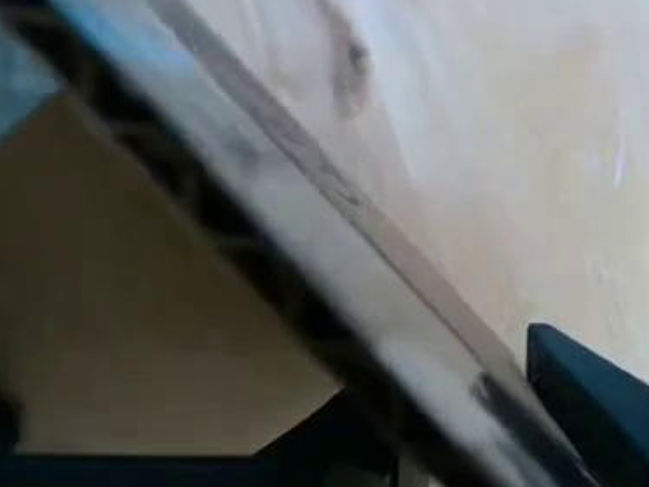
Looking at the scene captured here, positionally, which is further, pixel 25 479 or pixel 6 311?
pixel 6 311

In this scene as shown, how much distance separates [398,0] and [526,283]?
118mm

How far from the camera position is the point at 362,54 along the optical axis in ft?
0.71

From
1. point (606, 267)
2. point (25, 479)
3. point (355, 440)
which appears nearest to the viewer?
point (25, 479)

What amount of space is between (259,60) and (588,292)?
0.15 m

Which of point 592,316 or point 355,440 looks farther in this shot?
point 592,316

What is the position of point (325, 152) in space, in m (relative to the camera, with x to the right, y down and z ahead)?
(0.001, -0.034, 0.215)

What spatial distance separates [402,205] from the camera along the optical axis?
0.698 feet

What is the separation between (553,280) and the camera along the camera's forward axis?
207 mm

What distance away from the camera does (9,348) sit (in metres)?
0.21

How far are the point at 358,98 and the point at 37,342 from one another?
0.458ft

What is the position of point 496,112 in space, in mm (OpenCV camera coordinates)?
(66, -50, 210)

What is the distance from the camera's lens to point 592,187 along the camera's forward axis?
0.21 m

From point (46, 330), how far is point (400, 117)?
0.14 m

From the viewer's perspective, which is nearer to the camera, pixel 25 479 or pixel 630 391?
pixel 25 479

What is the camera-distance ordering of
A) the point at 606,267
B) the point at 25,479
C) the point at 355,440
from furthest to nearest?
the point at 606,267
the point at 355,440
the point at 25,479

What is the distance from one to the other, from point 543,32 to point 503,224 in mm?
76

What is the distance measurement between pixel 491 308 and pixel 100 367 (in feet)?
0.46

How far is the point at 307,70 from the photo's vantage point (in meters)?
0.22

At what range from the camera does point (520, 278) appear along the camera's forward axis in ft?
0.68

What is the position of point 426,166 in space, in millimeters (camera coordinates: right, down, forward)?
(39, -29, 212)

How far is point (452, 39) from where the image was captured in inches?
8.37

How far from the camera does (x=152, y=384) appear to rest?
202 millimetres
